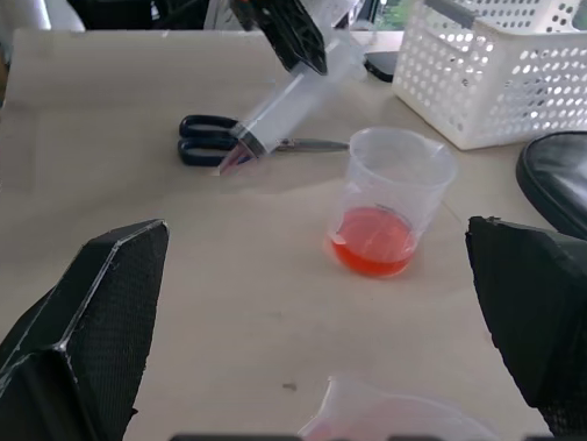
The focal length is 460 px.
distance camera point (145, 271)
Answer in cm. It's about 8.7 cm away.
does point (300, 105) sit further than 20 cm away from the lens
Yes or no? yes
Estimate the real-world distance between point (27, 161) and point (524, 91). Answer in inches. My estimate is 18.4 in.
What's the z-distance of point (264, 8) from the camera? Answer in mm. Approximately 361 mm.
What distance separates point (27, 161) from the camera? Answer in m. Depth: 0.382 m.
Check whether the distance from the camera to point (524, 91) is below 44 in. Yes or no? yes
